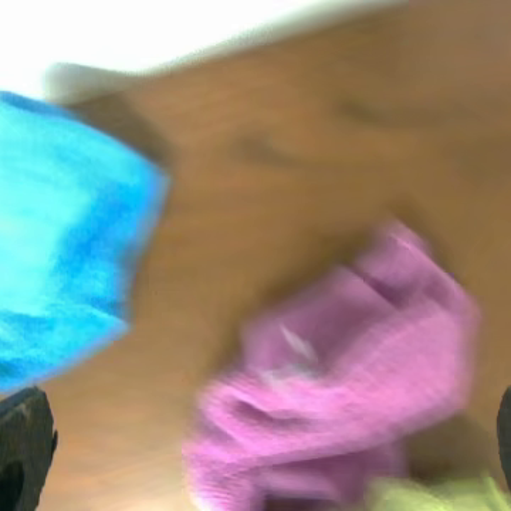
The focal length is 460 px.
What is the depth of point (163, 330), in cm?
31.6
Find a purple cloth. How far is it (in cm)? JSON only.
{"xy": [349, 376], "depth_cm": 24.1}
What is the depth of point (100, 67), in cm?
34.0
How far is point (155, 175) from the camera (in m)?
0.330
